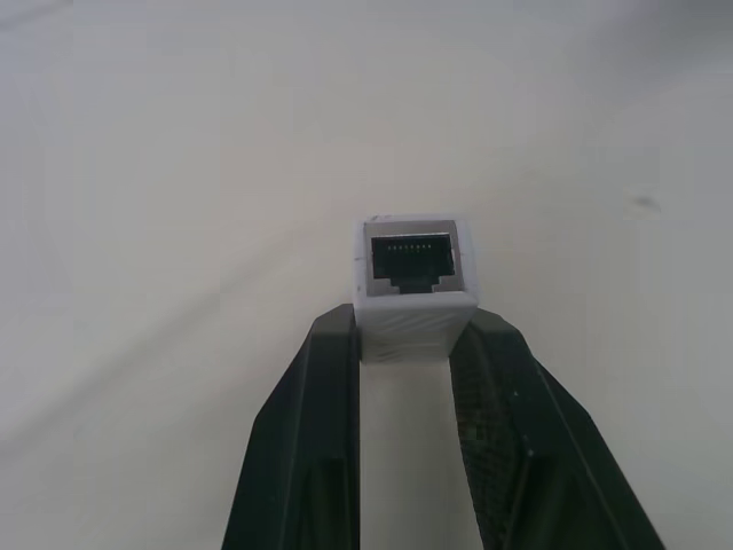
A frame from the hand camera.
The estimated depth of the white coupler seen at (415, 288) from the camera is 3.2 inches.
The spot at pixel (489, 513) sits 2.8 inches from the camera.
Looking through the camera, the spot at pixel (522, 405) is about 2.5 inches away.
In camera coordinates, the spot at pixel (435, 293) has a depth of 3.2 inches.
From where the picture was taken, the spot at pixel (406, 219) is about 3.3 inches away.
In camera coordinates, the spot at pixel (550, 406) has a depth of 2.5 inches.
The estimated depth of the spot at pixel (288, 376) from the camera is 2.8 inches.
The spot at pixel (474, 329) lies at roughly 3.3 inches from the camera.
